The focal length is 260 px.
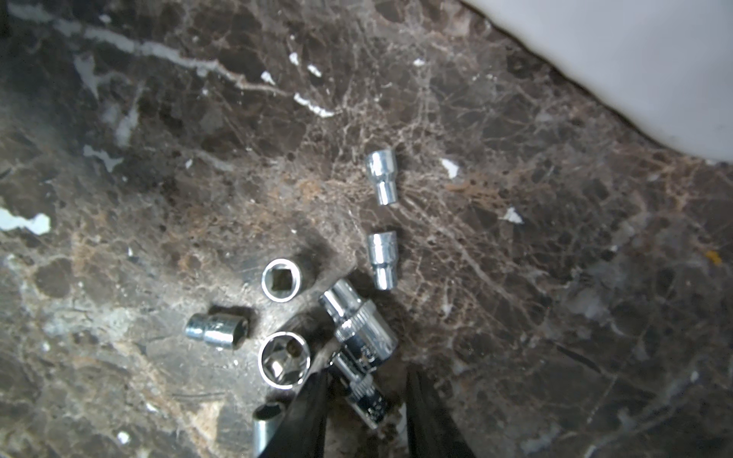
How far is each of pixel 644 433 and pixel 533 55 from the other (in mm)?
133

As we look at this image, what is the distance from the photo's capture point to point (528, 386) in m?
0.09

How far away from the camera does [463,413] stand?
9.4cm

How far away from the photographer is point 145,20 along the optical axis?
0.11 metres

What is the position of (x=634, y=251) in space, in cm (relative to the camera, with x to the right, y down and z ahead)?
(9.7, 0.6, 9.2)

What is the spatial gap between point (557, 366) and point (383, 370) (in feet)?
0.21

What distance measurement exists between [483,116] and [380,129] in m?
0.04

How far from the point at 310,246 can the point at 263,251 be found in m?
0.02

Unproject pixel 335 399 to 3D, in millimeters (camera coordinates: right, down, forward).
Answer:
(-11, 59, 98)

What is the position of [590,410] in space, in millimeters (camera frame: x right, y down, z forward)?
(81, 59, 92)

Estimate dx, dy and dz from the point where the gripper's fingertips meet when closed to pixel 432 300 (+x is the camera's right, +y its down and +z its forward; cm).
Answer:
(2.5, -2.7, 0.1)

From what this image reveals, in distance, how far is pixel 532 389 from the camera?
93mm

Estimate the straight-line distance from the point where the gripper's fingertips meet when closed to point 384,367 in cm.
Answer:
0.9

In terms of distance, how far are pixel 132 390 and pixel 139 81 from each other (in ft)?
0.39

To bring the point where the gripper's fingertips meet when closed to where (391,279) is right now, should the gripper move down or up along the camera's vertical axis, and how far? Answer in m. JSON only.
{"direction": "up", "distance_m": 0.036}

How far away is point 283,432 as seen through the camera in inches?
2.56

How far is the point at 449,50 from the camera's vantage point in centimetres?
9.9

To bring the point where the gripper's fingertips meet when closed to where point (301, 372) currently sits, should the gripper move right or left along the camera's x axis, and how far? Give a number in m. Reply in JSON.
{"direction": "left", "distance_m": 0.020}

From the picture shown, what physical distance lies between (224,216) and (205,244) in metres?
0.01

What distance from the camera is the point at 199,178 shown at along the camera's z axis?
4.12 inches

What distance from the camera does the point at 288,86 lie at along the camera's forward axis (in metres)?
0.10

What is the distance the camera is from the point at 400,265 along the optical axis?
98mm
